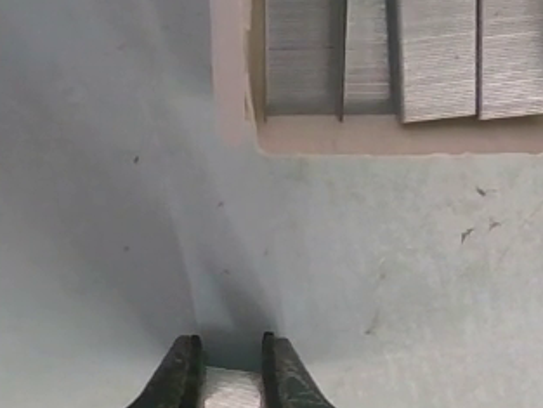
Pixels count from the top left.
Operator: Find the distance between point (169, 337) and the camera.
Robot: Approximately 149 mm.
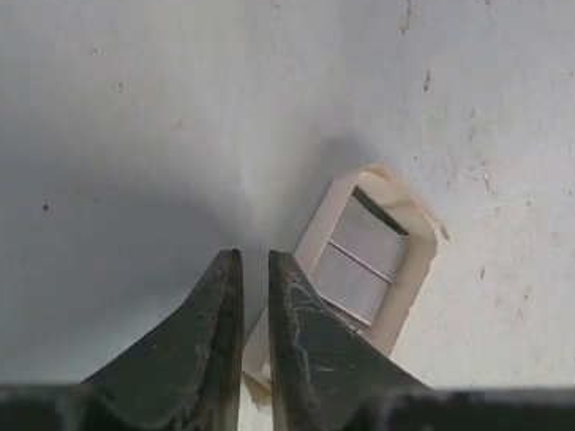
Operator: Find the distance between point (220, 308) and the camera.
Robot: Approximately 108 mm.
